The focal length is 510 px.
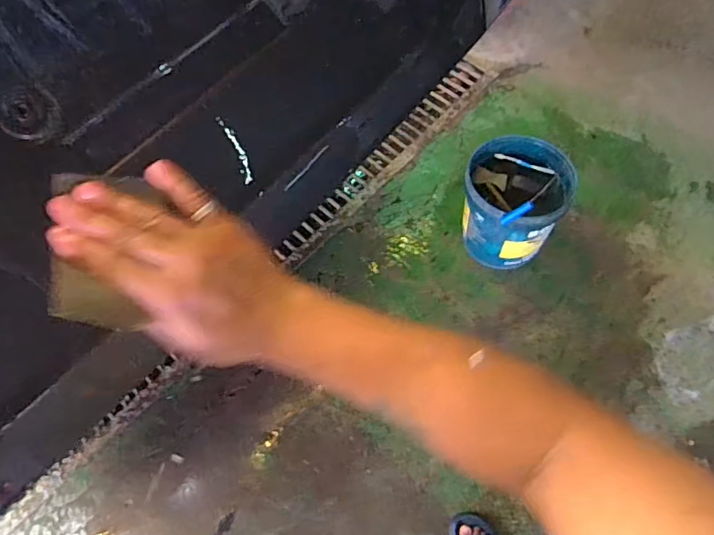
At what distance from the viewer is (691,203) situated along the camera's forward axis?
1.866 metres

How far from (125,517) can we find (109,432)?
26.5 centimetres

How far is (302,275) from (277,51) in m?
1.355

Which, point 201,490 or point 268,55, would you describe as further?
point 201,490

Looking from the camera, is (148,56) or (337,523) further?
(337,523)

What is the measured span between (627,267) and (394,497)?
100.0 cm

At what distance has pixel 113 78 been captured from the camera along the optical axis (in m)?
0.381

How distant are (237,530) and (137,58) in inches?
52.05

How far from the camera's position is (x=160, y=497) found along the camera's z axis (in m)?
1.446

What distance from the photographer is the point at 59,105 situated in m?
0.366

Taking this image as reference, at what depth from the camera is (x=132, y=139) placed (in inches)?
15.25

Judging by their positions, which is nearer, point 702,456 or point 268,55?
point 268,55

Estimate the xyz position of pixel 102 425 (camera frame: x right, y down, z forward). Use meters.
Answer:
(-0.766, 0.477, 1.565)

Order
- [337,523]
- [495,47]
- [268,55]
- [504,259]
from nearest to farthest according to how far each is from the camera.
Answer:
1. [268,55]
2. [337,523]
3. [504,259]
4. [495,47]

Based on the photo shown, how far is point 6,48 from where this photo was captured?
35.0 cm

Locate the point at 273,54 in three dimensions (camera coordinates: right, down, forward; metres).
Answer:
(-0.070, -0.180, 0.436)

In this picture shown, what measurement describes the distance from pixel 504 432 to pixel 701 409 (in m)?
1.415

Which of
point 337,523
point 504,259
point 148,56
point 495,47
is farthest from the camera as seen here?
point 495,47

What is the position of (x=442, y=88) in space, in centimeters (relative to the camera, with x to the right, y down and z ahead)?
(37.4, -77.8, 221.8)

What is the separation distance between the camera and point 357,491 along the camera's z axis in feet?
4.859

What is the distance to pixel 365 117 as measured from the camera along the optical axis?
0.480 m

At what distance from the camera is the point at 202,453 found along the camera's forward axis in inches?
58.56

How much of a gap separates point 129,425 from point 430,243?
1.129 meters
